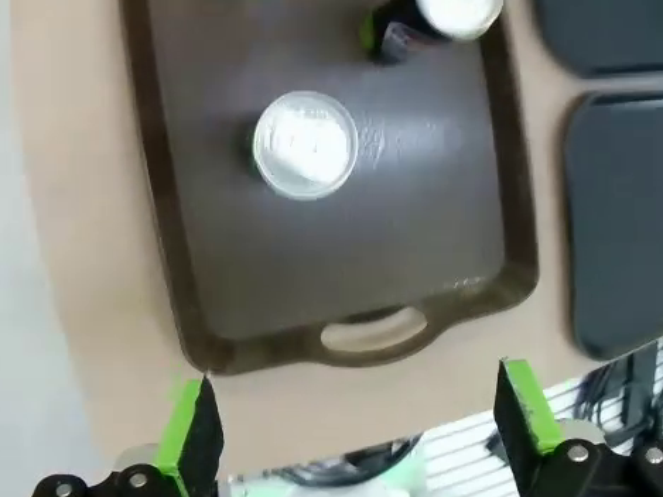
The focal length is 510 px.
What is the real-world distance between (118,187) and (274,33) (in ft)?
0.52

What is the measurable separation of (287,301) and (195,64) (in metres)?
0.19

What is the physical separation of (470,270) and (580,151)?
5.97 inches

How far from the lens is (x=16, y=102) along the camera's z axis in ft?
1.02

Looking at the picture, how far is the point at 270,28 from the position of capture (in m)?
0.34

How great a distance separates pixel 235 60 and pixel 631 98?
0.37 metres

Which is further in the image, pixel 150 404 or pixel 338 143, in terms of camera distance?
pixel 150 404

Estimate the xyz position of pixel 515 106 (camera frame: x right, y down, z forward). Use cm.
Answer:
(14.6, -11.1, 37.9)

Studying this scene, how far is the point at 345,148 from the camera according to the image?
24.8 centimetres

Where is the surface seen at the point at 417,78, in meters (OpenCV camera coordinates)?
(0.067, -0.130, 0.374)

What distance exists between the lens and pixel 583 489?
9.4 cm

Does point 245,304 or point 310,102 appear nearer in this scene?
point 310,102

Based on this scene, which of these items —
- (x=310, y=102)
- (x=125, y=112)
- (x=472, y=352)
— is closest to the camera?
(x=310, y=102)

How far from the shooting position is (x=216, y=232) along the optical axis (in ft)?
1.19

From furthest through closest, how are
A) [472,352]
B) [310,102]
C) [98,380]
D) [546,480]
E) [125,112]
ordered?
[472,352] → [98,380] → [125,112] → [310,102] → [546,480]

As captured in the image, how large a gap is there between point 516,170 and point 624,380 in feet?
1.58

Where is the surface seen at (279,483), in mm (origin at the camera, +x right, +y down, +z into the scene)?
(-59, 275, 554)

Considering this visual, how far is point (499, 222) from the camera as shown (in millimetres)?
412

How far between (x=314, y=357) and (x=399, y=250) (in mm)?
105

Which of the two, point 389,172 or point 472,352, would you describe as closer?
point 389,172

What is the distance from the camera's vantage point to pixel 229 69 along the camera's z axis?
1.124 feet

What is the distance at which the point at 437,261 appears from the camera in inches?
15.94

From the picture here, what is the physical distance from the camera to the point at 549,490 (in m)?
0.10
